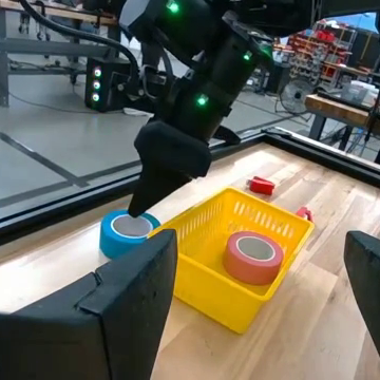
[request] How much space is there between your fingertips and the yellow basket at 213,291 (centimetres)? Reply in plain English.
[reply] About 17.3 cm from the yellow basket at 213,291.
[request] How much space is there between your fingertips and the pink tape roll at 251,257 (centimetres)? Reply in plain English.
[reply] About 25.4 cm from the pink tape roll at 251,257.
